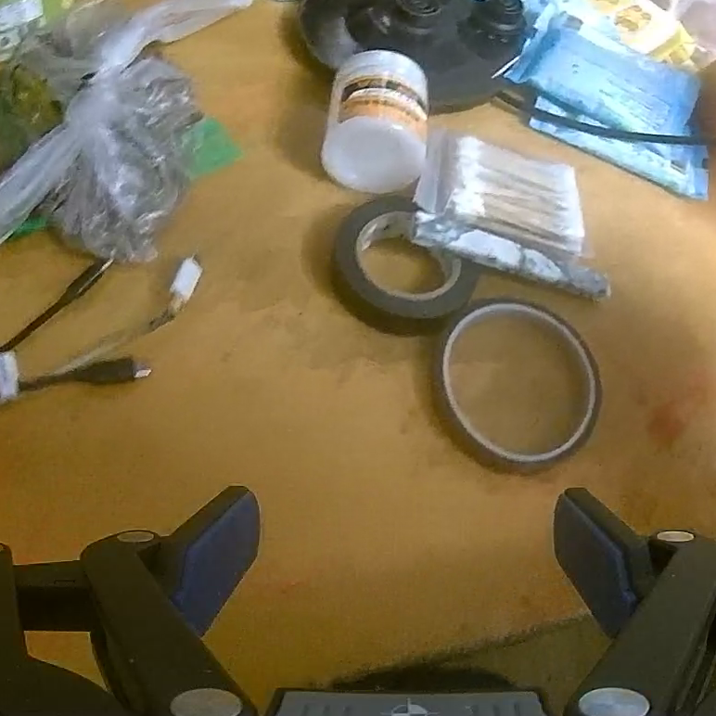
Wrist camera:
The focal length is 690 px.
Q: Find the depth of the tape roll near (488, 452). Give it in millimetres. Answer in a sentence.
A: The range from the camera to the tape roll near (488, 452) is 284 mm.
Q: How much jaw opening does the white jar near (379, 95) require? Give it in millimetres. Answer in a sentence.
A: The physical width of the white jar near (379, 95) comes out to 47 mm.
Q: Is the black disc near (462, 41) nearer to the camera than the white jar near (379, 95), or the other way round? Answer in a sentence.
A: Measured from the camera, the closer of the white jar near (379, 95) and the black disc near (462, 41) is the white jar.
